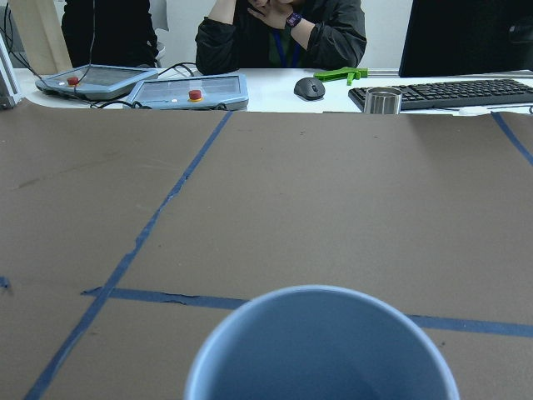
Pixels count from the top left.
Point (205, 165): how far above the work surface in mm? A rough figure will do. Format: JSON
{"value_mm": 0}
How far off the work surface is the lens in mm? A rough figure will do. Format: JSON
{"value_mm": 216}
